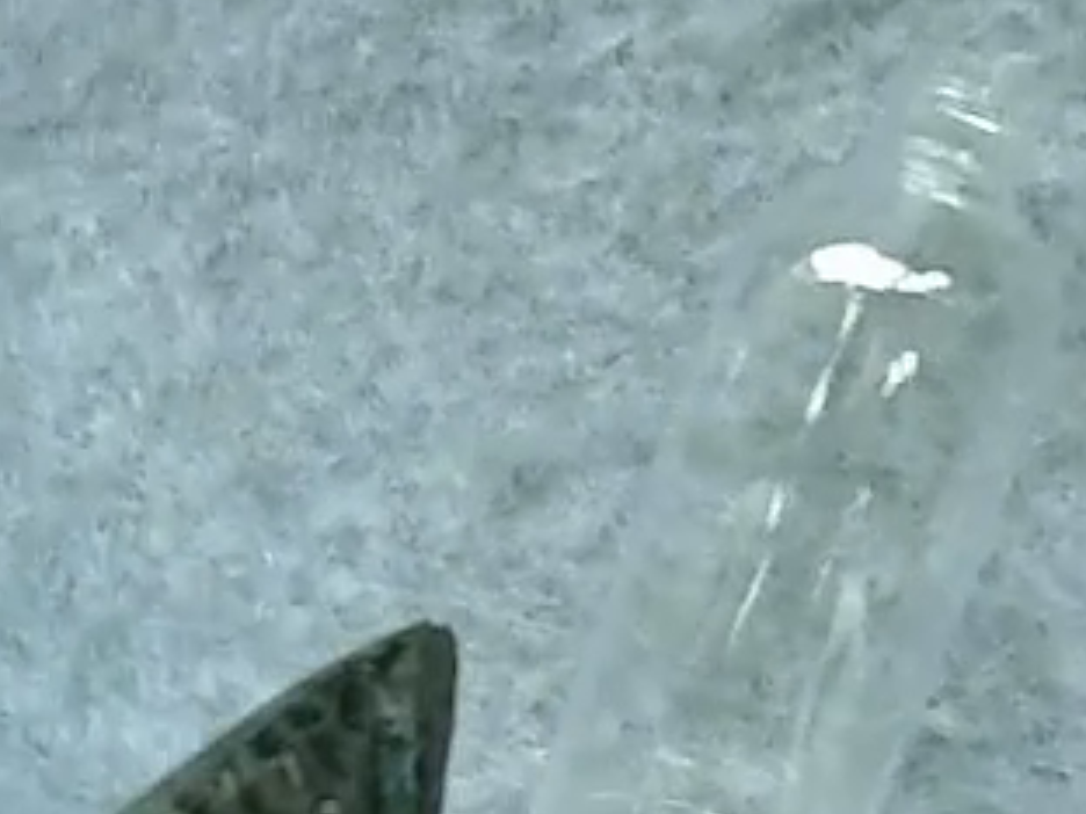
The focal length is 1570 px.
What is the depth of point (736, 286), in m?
0.22
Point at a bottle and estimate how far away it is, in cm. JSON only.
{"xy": [833, 471], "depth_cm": 21.6}
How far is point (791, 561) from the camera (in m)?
0.22
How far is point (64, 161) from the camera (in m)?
0.28
